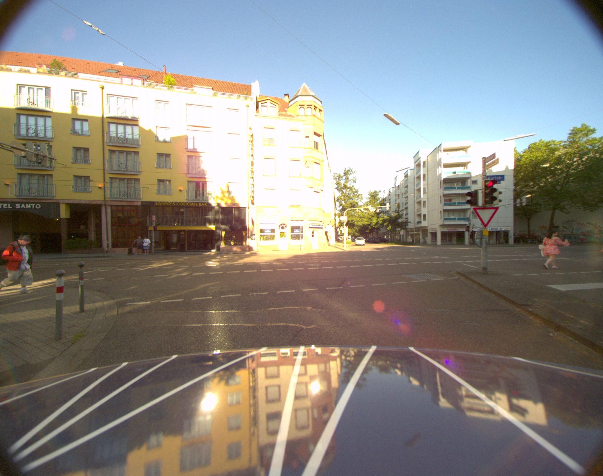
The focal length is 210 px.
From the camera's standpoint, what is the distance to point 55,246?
1206 inches

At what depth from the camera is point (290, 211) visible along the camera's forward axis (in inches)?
981

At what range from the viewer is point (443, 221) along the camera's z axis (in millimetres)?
37962

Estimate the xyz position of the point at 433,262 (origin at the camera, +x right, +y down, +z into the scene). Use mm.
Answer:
(7557, 1284, 12216)

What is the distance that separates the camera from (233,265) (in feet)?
39.1

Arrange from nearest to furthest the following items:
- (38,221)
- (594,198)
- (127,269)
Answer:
(127,269) < (38,221) < (594,198)

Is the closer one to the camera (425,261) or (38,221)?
(425,261)

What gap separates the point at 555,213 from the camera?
4259 centimetres

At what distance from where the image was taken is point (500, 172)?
123 ft

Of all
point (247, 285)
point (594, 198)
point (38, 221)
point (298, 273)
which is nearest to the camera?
point (247, 285)

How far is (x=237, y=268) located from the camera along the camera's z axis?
10.8 metres

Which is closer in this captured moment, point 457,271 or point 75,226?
point 457,271

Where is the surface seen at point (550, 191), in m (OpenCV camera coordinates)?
(40.93, -8.11, 34.98)

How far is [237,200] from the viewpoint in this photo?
23443 millimetres

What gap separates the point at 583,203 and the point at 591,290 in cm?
4771

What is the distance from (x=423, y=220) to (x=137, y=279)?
47.8m

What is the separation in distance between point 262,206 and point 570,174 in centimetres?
4929

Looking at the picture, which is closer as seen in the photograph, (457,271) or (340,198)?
(457,271)

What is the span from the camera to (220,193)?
2303 cm

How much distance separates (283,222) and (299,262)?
478 inches

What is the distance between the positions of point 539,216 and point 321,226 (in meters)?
51.3

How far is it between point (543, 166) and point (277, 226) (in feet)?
153

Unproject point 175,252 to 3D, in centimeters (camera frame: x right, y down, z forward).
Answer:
(-1343, 124, 2232)
